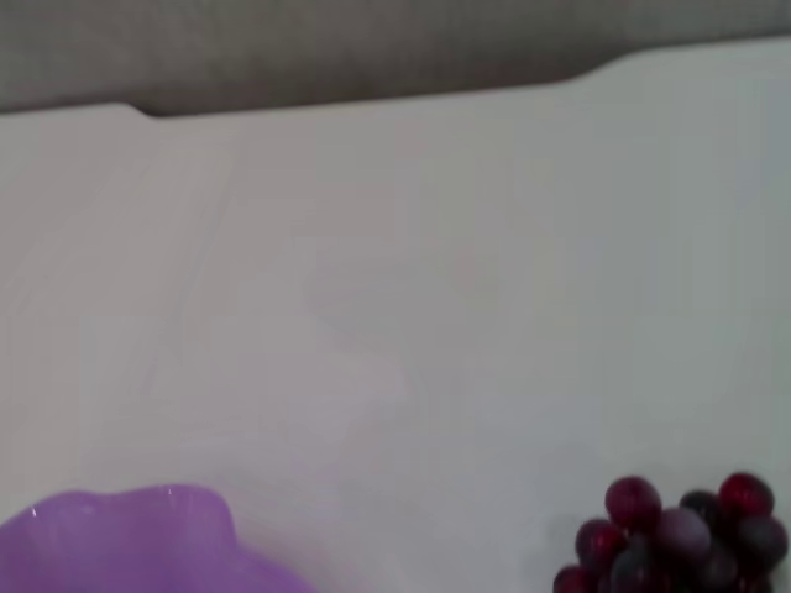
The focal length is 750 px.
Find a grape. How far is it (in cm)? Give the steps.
Pixel: (633, 503)
Edge pixels: (606, 504), (660, 504)
Size in the image = 660 - 606 = 54 px
True size ≈ 1.8 cm
Distance from the camera = focal length * true size / size in the image = 750 * 1.8 / 54 = 25.0 cm
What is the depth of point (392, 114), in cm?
51.6
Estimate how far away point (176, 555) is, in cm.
32.0
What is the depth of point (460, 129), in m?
0.487
